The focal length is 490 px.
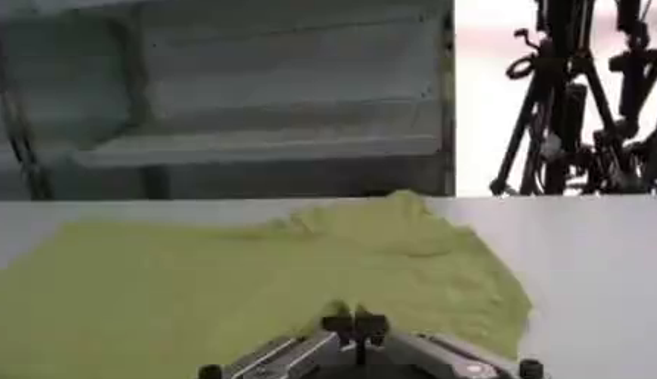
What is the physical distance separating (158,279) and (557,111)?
33.22 inches

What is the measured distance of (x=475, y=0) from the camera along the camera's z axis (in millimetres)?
1264

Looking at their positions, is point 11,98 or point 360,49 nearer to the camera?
point 11,98

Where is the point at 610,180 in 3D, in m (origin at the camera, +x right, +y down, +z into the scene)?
(0.664, -0.020, 1.126)

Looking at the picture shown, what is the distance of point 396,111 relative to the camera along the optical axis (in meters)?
1.269

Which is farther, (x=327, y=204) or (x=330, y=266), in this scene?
(x=327, y=204)

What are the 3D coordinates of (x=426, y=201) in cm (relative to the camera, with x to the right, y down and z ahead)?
(11.4, 1.4, 56.3)

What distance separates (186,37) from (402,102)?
653 millimetres

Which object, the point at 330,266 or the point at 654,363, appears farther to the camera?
the point at 330,266

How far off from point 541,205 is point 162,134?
106.4 centimetres

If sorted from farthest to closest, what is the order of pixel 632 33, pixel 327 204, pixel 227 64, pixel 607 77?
pixel 227 64
pixel 607 77
pixel 632 33
pixel 327 204

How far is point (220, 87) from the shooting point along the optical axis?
4.833 feet

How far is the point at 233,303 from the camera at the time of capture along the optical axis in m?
0.407

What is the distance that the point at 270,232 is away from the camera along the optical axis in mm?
524

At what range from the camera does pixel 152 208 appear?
0.643 m

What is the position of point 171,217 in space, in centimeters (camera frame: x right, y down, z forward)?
(-19.3, 3.5, 60.5)

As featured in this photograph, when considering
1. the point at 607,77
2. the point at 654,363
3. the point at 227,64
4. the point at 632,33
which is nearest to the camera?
the point at 654,363

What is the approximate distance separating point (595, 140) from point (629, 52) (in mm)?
189

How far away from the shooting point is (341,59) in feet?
4.486

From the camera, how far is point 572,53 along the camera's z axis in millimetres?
1030

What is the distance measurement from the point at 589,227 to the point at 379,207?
0.710 ft

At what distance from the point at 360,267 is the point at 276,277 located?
0.249 ft

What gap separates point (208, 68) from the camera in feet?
4.800
